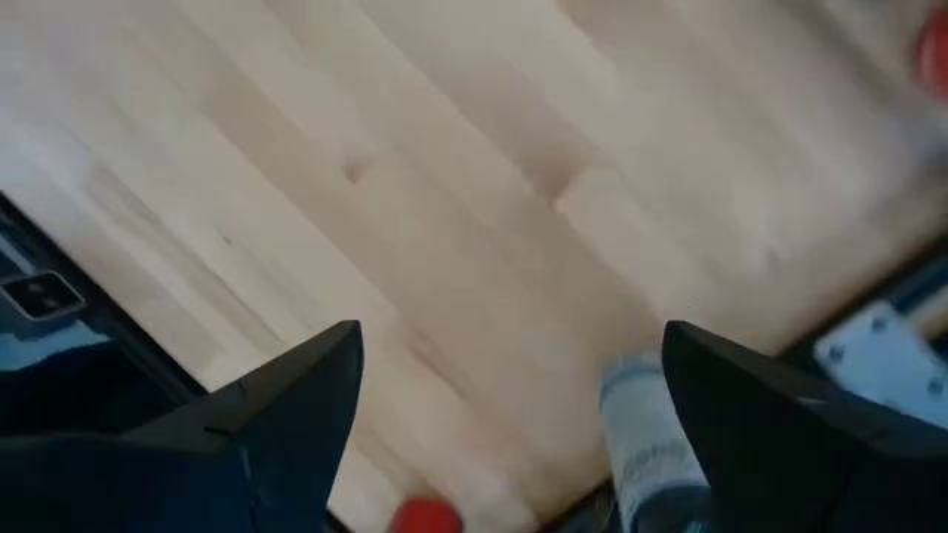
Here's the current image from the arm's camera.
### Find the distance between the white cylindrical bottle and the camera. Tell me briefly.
Approximately 23.4 cm.

